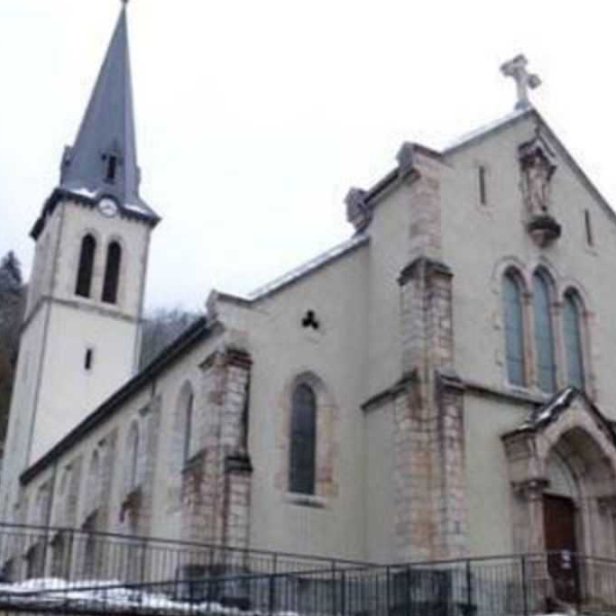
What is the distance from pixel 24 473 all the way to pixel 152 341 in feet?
99.2

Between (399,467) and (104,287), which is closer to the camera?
(399,467)

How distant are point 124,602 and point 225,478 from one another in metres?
5.44

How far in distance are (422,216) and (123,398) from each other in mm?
11565

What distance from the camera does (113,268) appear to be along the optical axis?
46.3 m

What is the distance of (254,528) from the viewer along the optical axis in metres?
19.4

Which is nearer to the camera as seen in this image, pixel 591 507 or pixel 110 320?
pixel 591 507

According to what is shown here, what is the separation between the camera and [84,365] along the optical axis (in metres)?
43.1

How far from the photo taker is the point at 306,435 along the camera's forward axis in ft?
69.4

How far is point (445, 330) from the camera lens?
20.3 meters

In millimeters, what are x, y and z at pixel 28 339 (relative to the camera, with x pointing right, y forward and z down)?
(-13644, 45715, 1541)

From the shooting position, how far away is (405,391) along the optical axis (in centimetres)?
1976

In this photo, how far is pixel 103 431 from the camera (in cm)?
3067

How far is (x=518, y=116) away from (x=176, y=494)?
12.9m

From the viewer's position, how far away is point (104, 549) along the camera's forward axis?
26.6m

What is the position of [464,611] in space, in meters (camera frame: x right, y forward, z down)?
(2.93, 17.70, 5.68)

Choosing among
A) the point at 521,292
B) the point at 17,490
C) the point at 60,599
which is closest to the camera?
the point at 60,599

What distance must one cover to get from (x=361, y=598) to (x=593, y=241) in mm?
11802

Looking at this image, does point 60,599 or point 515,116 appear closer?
point 60,599

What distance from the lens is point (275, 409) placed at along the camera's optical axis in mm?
20721

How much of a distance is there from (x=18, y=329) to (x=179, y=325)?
15.8m

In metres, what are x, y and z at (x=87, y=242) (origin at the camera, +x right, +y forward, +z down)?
(-10.81, 45.79, -3.22)

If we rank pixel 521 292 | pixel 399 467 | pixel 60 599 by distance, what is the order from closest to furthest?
pixel 60 599 → pixel 399 467 → pixel 521 292
